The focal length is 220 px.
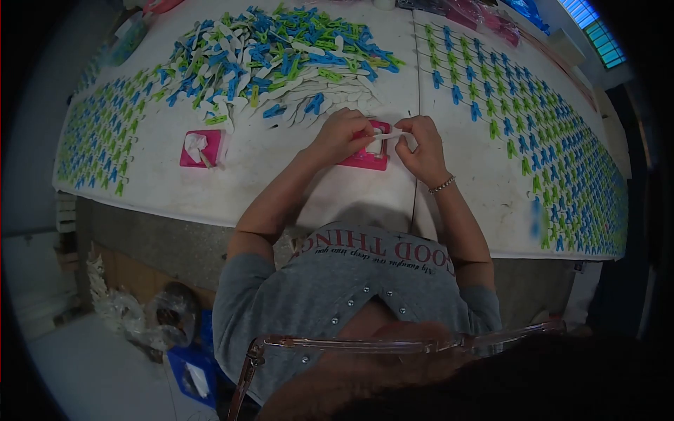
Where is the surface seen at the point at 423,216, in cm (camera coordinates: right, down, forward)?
(18.8, -0.1, 42.3)

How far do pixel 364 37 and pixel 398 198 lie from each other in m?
0.434

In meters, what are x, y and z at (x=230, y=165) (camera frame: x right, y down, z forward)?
(-0.231, -0.115, 0.440)

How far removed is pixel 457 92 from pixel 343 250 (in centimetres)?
45.5

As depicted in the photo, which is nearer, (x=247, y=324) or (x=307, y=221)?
(x=247, y=324)

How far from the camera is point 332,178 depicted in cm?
43.8

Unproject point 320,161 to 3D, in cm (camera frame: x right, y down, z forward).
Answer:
(-2.0, -8.8, 34.4)

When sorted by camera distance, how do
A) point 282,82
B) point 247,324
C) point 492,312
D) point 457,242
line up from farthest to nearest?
point 282,82
point 457,242
point 492,312
point 247,324

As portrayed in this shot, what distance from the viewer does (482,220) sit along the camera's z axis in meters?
0.417

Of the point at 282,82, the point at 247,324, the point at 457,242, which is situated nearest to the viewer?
the point at 247,324

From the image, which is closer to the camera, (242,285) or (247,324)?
(247,324)

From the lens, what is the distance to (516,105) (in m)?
0.387

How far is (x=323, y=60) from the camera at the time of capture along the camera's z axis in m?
0.387

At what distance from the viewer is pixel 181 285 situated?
123.5 cm

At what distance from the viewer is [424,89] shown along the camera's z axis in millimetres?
415

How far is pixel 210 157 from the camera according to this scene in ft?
1.392

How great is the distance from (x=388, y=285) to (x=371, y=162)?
25.2 cm

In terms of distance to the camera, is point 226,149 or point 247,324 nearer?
point 247,324

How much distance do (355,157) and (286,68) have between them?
0.870ft

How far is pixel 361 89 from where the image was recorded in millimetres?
420

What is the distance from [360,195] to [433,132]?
7.58 inches

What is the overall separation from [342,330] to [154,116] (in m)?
0.756

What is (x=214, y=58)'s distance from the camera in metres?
0.357
